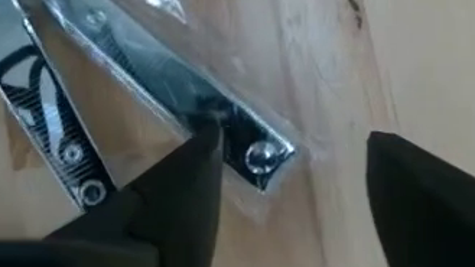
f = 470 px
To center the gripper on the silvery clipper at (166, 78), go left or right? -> Left
